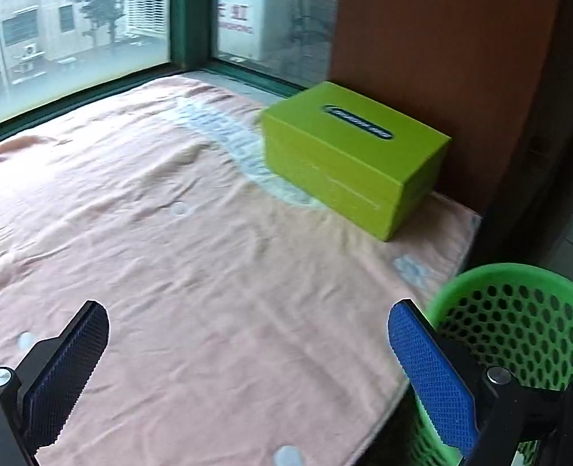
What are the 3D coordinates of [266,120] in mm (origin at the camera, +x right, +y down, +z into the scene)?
(-24, -142, 430)

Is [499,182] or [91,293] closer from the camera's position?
[91,293]

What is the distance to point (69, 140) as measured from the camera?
503 millimetres

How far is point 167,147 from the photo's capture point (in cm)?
50.5

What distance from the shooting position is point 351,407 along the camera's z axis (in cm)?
25.3

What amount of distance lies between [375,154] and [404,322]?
0.29 m

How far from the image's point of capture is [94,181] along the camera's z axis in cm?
42.8

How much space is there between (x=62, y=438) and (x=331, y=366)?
0.750ft

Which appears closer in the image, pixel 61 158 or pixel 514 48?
pixel 514 48

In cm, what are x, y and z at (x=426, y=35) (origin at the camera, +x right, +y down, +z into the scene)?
(18.8, -24.5, 37.2)

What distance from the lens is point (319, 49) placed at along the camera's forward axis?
109.1 cm

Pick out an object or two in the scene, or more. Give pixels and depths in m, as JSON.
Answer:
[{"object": "basket", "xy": [531, 307], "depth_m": 0.343}, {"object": "peach blanket", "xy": [162, 250], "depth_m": 0.355}]

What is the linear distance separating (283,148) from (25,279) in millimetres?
347

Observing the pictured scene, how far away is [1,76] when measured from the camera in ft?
1.50

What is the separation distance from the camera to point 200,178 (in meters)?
0.45

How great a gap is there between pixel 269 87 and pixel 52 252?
0.56m

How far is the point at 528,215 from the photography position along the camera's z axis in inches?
27.38

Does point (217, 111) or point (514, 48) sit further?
point (217, 111)
